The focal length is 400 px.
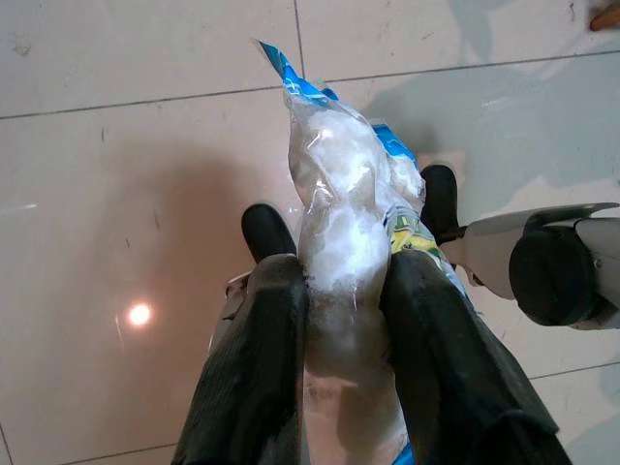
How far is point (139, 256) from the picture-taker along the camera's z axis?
632 millimetres

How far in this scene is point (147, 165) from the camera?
1.998ft

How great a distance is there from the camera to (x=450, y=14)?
61.9 cm

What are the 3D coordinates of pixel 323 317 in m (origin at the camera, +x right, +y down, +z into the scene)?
(0.002, 0.018, 0.085)

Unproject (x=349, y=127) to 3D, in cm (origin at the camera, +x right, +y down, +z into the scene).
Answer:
(0.8, -2.5, 9.1)

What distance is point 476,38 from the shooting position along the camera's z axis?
629 mm

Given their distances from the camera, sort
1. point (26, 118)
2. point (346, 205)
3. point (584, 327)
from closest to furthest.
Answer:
point (346, 205)
point (584, 327)
point (26, 118)

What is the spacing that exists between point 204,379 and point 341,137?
5.7cm

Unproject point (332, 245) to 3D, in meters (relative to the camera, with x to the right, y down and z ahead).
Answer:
(0.004, 0.002, 0.083)

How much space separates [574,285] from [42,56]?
72.5 centimetres

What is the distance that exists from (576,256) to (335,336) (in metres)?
0.29

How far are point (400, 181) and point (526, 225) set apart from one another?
28.3cm

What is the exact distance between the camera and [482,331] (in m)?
0.07

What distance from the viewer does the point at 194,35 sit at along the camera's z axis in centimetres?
58.5

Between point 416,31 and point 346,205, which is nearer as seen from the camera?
point 346,205

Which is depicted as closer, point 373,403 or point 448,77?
point 373,403

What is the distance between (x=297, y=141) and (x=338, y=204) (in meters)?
0.02

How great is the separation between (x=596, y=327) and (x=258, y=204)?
458mm

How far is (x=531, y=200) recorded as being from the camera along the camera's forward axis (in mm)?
683

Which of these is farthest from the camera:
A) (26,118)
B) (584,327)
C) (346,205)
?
(26,118)

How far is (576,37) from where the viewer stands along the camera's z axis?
0.64 meters

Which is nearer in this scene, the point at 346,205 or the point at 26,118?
the point at 346,205

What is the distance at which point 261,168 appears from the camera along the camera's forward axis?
24.61 inches
